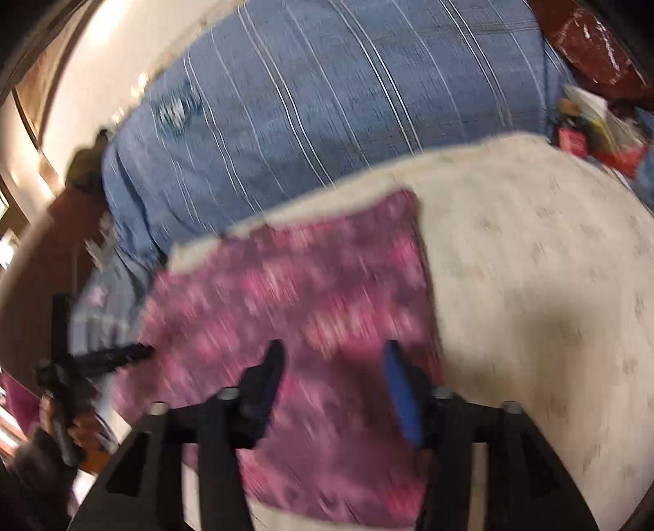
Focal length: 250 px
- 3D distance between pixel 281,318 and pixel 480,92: 391 mm
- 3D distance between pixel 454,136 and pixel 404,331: 298 mm
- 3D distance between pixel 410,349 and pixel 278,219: 322 mm
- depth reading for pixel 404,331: 156 mm
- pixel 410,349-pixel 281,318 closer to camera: pixel 410,349
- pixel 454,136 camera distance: 284 mm
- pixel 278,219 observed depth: 403 mm
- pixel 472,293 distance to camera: 152 mm
